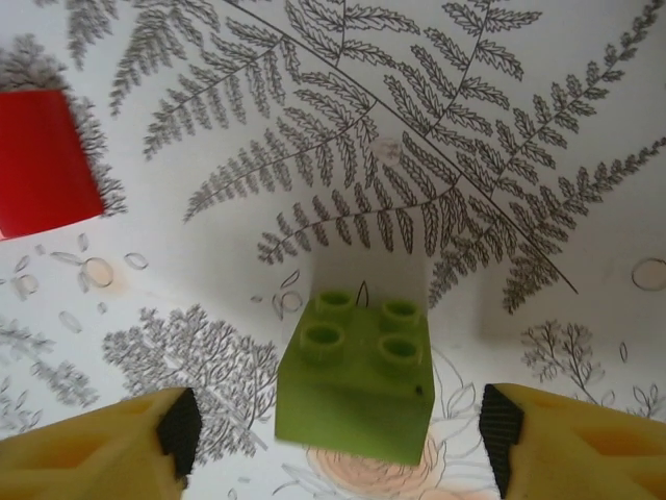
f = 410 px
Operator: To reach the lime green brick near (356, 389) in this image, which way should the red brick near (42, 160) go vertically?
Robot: down
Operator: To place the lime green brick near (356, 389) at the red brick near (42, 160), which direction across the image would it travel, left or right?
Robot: left
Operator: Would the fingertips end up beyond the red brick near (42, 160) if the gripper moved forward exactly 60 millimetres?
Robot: yes
